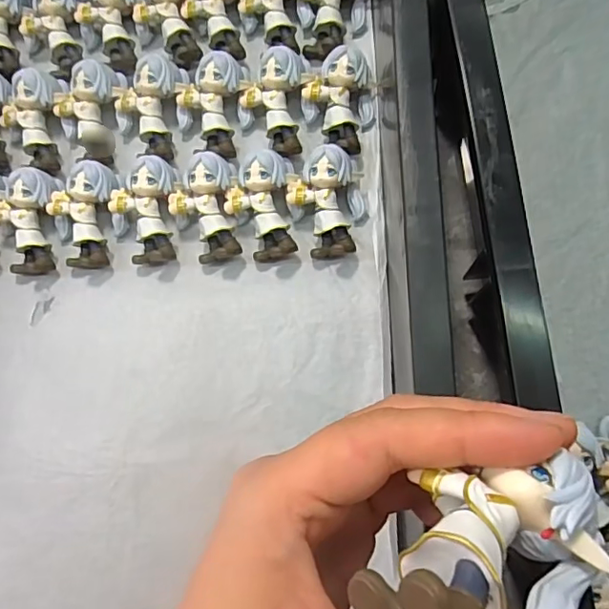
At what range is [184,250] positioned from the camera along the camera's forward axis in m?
0.328

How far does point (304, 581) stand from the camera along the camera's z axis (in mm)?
121

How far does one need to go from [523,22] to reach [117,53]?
0.821 feet

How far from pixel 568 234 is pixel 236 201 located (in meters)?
0.191

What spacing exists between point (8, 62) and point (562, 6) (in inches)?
13.72

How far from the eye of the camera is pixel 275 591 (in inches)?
4.63

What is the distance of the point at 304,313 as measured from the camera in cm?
30.9

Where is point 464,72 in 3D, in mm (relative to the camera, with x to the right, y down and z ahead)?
(71, -102, 236)

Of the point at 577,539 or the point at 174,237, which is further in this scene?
the point at 174,237

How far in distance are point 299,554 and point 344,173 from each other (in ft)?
0.724

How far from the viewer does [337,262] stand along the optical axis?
1.034ft

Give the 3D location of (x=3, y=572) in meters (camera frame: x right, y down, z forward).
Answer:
(-0.152, 0.135, 0.270)

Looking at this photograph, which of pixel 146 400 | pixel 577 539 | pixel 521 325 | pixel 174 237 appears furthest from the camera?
pixel 174 237

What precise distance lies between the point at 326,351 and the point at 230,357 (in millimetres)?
55

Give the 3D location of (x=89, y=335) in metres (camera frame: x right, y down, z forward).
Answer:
(-0.125, 0.018, 0.311)

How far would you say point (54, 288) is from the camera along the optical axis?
0.327 metres

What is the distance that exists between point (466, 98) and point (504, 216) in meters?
0.056

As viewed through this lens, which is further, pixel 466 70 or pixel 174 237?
pixel 174 237

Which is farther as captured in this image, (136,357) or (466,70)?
(136,357)

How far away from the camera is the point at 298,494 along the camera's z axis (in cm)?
12.3

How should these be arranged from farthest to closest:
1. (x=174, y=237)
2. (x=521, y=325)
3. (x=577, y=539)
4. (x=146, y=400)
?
(x=174, y=237)
(x=146, y=400)
(x=521, y=325)
(x=577, y=539)

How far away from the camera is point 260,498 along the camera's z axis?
0.410 ft

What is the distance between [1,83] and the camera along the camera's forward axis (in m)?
0.333
